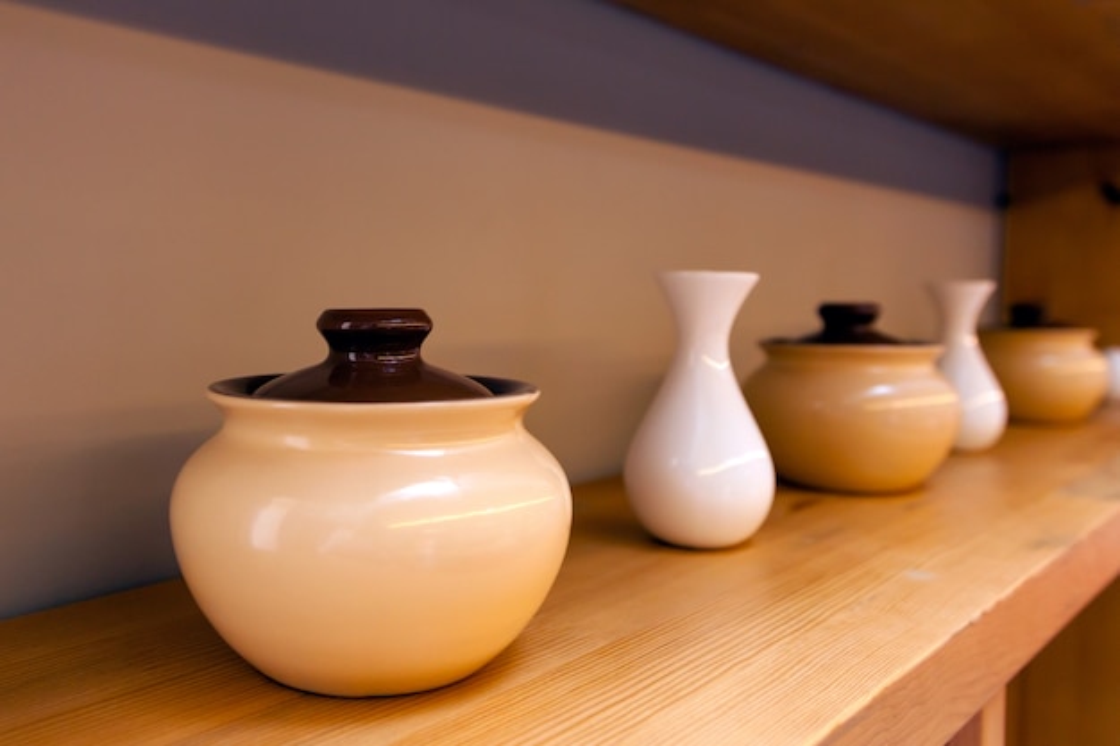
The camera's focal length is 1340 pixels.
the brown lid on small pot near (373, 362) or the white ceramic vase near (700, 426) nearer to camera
The brown lid on small pot
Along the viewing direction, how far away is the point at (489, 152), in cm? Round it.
About 64 centimetres
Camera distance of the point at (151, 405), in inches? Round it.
About 21 inches
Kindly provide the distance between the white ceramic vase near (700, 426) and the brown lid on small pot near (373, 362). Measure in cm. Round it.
About 18 centimetres
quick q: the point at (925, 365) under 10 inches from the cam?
No
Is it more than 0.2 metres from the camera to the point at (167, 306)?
Yes
